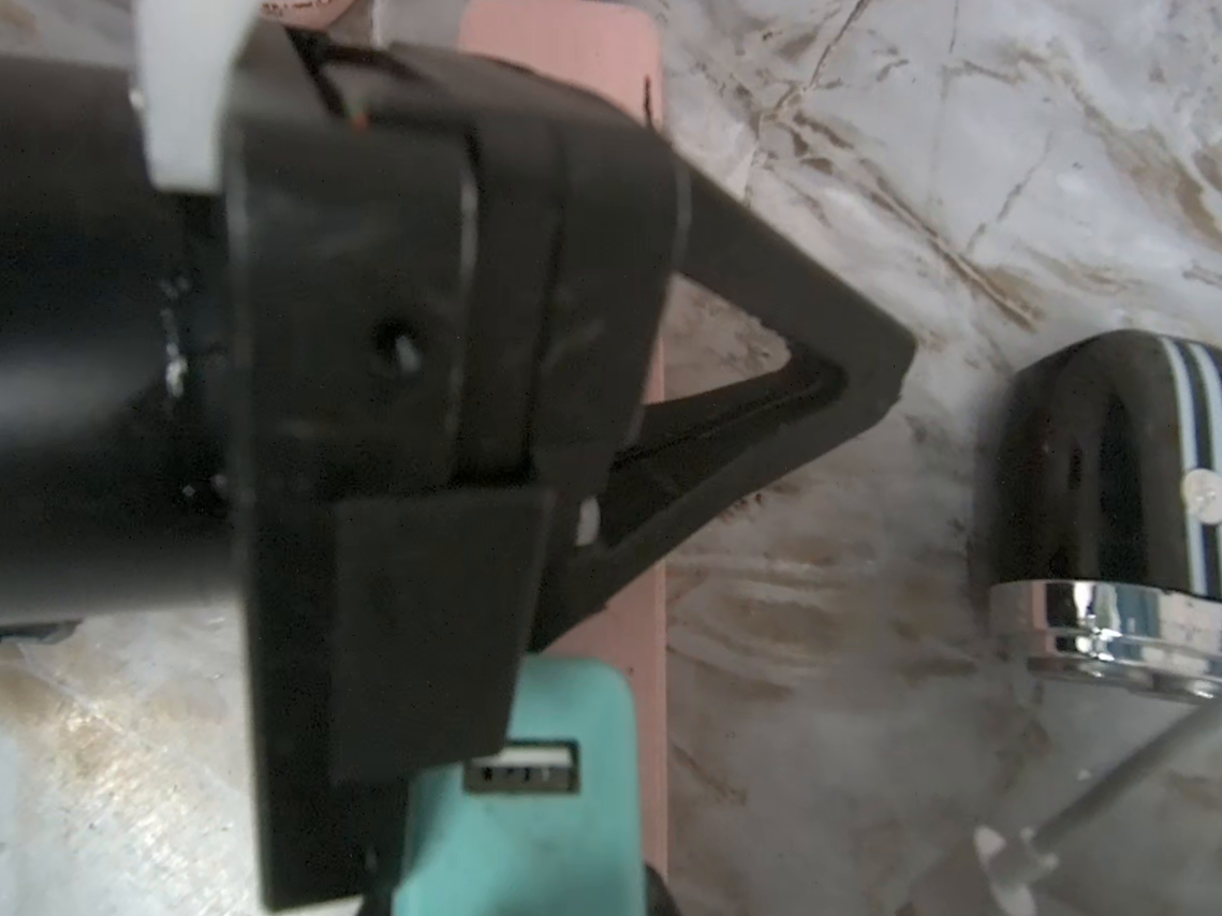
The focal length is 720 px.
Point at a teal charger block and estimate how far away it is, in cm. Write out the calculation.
Location: (543, 890)
Endpoints: (399, 885), (645, 885)
Apparent span = 645 - 399 = 246 px
Real span ≈ 2.4 cm
Depth = focal length × real span / apparent span = 720 × 2.4 / 246 = 7.0 cm
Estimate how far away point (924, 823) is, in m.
0.157
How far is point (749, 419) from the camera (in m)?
0.115
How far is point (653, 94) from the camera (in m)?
0.150
